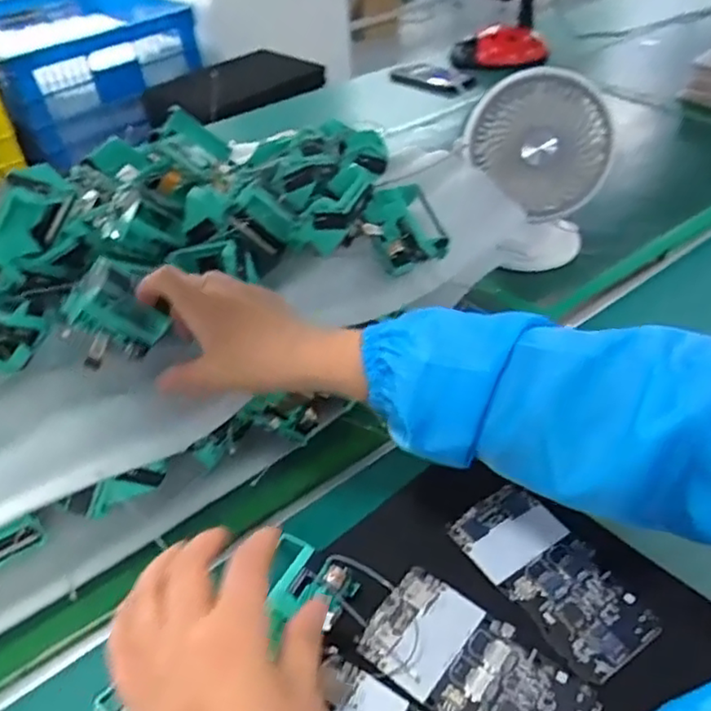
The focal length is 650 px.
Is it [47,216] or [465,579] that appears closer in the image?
[465,579]

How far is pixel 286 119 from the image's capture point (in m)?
1.34

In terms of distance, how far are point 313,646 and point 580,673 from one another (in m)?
0.17

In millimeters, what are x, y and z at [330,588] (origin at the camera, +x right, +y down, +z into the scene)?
(-15, 140, 393)

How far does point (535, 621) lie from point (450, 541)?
73 mm

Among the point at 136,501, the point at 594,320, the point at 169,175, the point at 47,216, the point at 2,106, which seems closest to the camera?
the point at 136,501

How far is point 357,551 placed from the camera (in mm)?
435

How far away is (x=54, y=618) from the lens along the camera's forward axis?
439 mm

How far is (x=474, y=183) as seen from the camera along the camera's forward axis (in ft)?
2.09

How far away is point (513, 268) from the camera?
733mm

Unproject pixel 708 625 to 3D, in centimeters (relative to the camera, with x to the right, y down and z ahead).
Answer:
(21.4, 16.3, 39.4)

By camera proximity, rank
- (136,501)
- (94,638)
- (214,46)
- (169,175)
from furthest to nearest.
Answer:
(214,46)
(169,175)
(136,501)
(94,638)

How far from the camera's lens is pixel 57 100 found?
1.53m

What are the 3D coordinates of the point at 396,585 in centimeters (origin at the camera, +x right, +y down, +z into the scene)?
(2.7, 14.8, 42.1)

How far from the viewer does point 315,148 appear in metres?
0.64

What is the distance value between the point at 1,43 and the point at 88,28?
0.34 metres

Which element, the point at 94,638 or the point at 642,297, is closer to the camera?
the point at 94,638

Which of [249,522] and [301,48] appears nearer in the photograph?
[249,522]

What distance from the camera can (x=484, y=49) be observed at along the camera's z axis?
1.53m

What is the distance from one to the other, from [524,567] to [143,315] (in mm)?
331

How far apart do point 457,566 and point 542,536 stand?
65mm

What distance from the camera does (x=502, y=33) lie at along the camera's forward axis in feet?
4.89

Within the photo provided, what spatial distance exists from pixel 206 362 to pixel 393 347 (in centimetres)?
13.7
